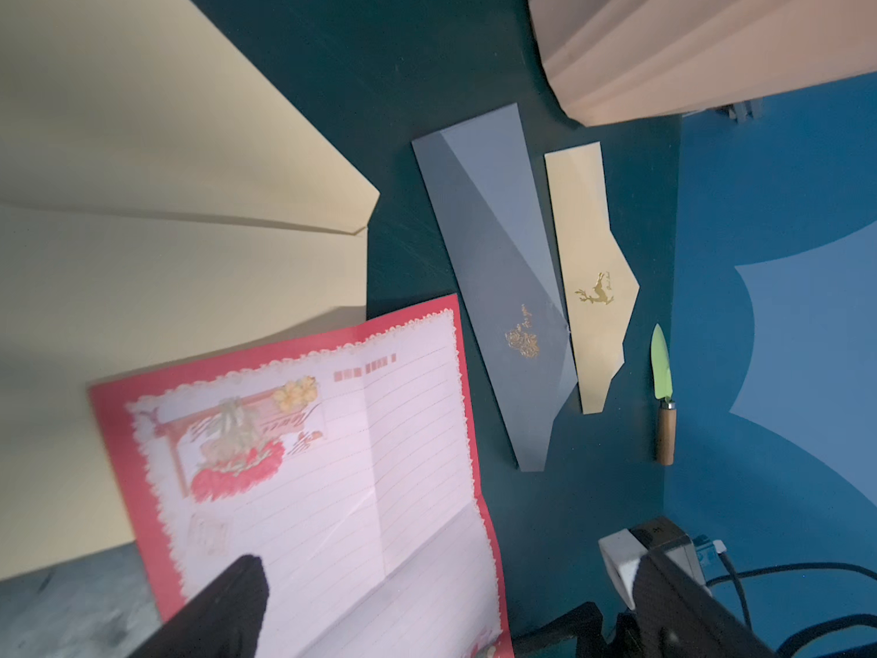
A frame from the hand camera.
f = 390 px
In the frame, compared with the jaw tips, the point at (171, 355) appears higher.
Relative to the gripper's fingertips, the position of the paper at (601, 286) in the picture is higher.
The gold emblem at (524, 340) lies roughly 0.147 metres from the fingertips.
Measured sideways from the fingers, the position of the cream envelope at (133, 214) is 0.094 metres left.
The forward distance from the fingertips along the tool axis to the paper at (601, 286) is 0.236 metres.
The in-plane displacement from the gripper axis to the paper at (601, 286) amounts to 0.124 metres right and 0.025 metres down.
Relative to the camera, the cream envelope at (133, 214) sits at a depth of 0.116 metres.
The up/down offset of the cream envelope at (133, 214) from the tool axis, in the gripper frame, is 0.065 metres up.
